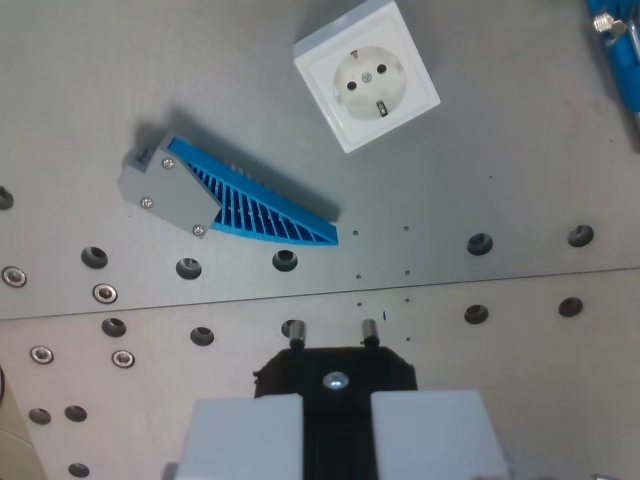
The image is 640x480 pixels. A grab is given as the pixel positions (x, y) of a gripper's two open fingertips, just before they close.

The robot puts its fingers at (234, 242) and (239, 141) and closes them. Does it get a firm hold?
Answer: Yes

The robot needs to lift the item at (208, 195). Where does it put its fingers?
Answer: [[210, 237], [254, 163]]

